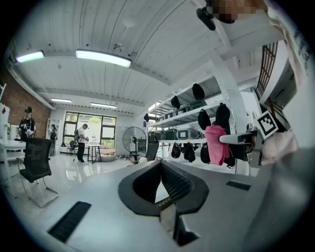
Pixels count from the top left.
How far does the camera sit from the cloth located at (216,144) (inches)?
About 8.8 in

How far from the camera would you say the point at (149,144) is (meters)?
About 1.795 m

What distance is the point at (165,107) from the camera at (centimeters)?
About 191.6 cm

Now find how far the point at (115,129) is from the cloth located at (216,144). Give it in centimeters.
About 493.2 cm

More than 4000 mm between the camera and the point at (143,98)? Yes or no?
No

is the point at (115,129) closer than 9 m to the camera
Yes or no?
Yes

